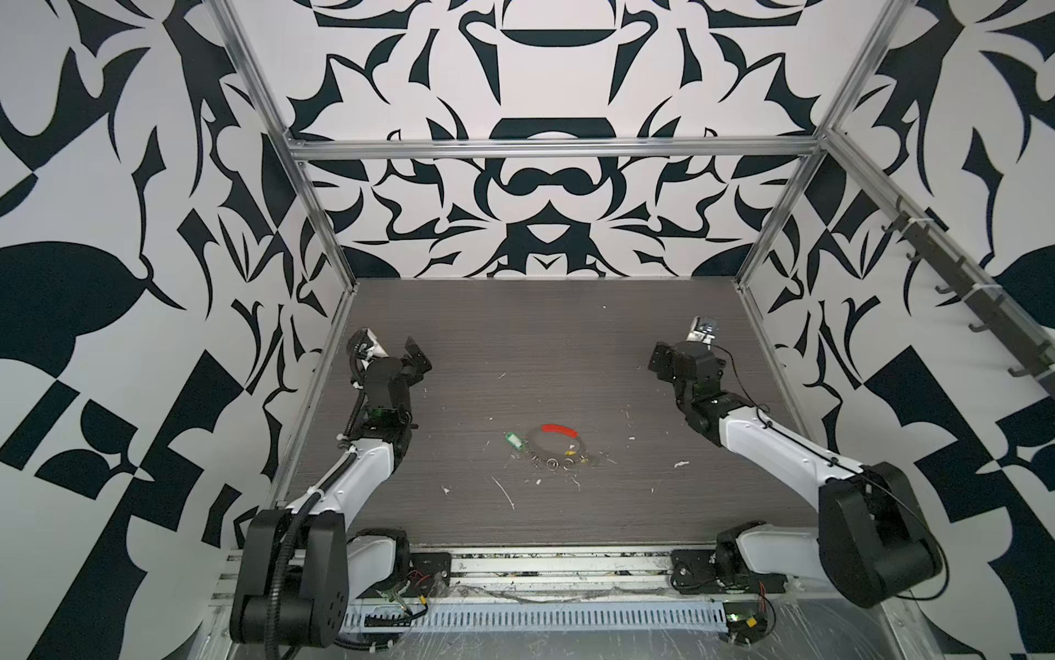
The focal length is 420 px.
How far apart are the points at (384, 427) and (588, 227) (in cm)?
75.5
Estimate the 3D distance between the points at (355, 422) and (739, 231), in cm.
106.8
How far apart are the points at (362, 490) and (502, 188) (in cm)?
77.1
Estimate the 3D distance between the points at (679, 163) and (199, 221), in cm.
99.2
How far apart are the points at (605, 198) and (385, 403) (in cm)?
73.8
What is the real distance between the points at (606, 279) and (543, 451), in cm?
58.8
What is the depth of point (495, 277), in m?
1.27
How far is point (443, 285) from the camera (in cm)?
122.4
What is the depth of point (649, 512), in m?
0.83
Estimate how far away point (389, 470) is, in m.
0.61
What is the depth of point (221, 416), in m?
0.76
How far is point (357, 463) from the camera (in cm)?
55.1
